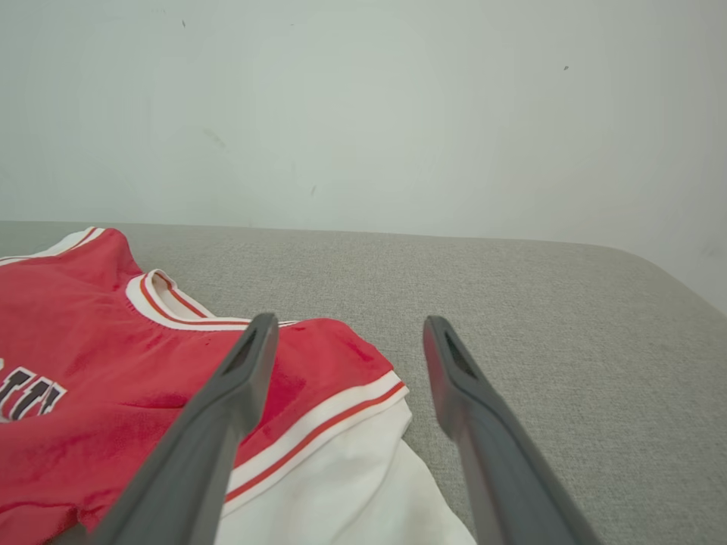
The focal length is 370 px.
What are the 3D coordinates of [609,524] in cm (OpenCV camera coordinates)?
(11.3, 11.6, 17.1)

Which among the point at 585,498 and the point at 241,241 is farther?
the point at 241,241

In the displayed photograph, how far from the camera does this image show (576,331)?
0.294 m

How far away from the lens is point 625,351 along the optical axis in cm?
27.6

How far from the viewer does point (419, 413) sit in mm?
214

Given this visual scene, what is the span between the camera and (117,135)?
606 millimetres

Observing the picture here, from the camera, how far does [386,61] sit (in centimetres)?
54.5

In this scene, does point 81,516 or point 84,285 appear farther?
point 84,285

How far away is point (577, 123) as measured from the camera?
0.579 meters

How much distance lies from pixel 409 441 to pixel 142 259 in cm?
30.2

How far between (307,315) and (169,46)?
0.512 m

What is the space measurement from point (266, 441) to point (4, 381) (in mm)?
142

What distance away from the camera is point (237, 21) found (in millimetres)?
523

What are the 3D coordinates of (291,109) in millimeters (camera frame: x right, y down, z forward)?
(-114, -253, 579)

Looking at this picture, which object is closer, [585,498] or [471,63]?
[585,498]

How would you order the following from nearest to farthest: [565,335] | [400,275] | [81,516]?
[81,516] → [565,335] → [400,275]

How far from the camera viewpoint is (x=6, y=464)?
0.465 feet

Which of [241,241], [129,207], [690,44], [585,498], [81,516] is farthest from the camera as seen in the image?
[129,207]

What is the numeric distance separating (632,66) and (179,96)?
26.74 inches

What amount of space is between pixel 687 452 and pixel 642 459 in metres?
0.032

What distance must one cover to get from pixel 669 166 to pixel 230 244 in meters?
0.685

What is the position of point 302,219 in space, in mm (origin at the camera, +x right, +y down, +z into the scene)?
(-110, -95, 668)

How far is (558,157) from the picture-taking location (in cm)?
60.6
